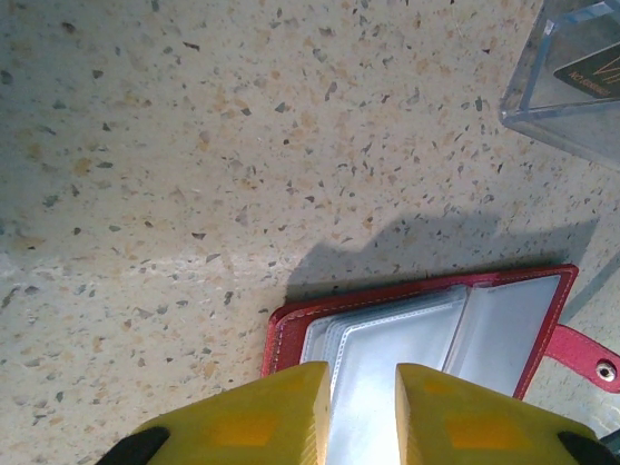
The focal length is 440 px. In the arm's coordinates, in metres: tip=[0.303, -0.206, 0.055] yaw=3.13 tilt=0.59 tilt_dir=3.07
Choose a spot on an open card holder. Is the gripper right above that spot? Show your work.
Open card holder: pixel (534, 295)
Spot straight below the gripper: (276, 281)
Offset right in the image ~ 0.117 m
Offset up in the image ~ -0.049 m
Image right, in the arm's axes = (cos(yaw), sin(yaw)) = (cos(3.13), sin(3.13)) = (-1.000, 0.012)
Image up, in the arm's axes = (-sin(yaw), cos(yaw)) = (-0.012, -1.000)
Move = offset right * image right + offset up * image up = 0.117 * (-1.000, 0.012) + (-0.049) * (-0.012, -1.000) = (-0.116, 0.050) m
New position = tip + move = (0.303, -0.206) + (-0.116, 0.050) = (0.187, -0.156) m
Length of the move = sqrt((-0.116)**2 + 0.050**2) = 0.126 m
Lined up (within 0.02 m)? 0.126 >= 0.02, so no
